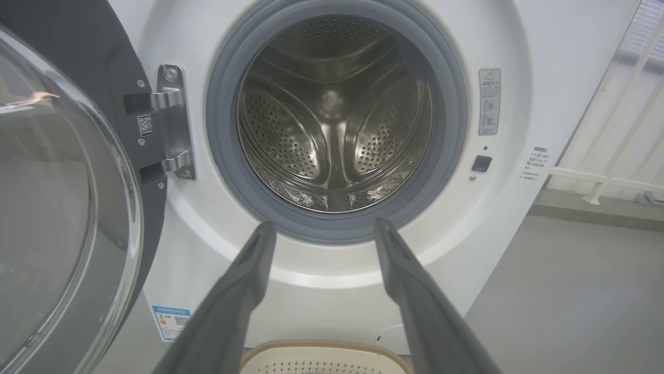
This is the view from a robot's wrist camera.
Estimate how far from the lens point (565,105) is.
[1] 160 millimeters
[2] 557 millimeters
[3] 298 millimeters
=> [3] 298 millimeters
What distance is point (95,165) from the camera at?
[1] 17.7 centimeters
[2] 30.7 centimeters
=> [1] 17.7 centimeters
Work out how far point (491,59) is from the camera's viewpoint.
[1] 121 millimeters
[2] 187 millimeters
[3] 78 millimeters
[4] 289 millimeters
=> [4] 289 millimeters
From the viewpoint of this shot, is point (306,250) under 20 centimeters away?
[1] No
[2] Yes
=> [1] No
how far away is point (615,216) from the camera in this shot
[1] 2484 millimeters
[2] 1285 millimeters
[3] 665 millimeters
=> [2] 1285 millimeters
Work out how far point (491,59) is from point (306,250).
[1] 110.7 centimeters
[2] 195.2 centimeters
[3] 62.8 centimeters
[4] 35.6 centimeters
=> [4] 35.6 centimeters
